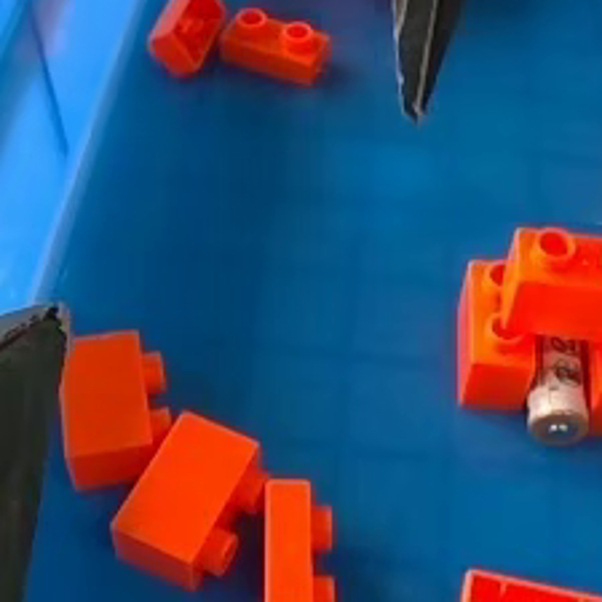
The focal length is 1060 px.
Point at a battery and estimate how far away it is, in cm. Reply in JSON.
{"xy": [560, 386], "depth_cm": 22.9}
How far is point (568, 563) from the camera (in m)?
0.21
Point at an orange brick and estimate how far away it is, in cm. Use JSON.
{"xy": [204, 474], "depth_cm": 20.7}
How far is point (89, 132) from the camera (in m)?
0.28
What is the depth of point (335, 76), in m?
0.31
